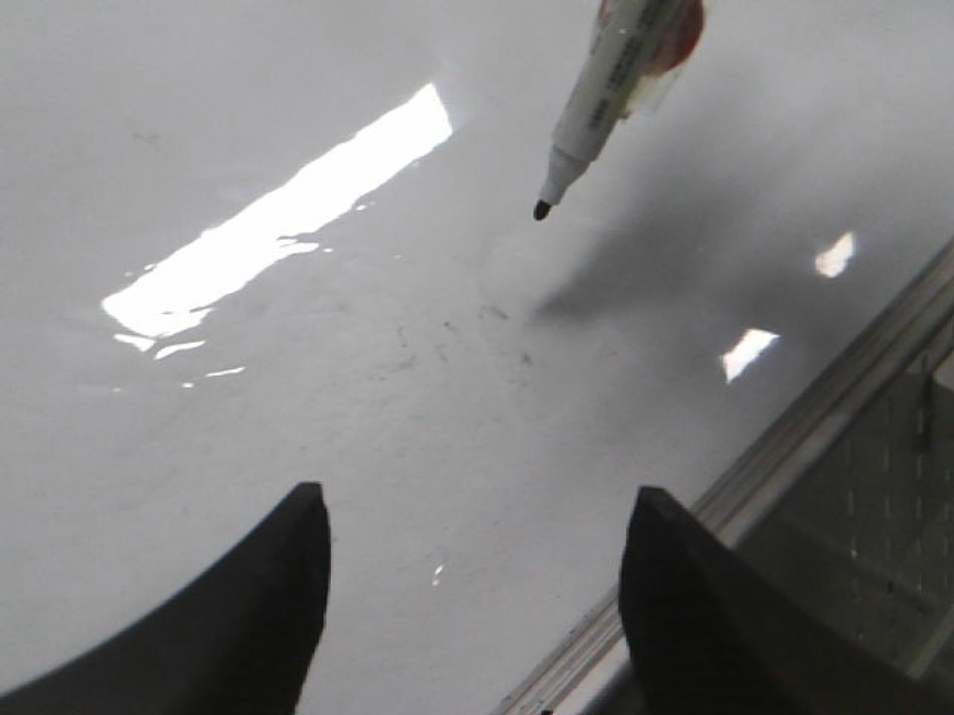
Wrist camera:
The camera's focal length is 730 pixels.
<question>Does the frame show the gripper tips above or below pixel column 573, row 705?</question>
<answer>above</answer>
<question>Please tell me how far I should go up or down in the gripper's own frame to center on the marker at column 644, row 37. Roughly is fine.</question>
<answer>up: 3 inches</answer>
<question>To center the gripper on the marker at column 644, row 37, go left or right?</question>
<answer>right</answer>
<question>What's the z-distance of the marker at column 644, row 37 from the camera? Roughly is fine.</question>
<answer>around 8 inches</answer>
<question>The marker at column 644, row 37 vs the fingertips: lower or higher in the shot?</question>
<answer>higher</answer>
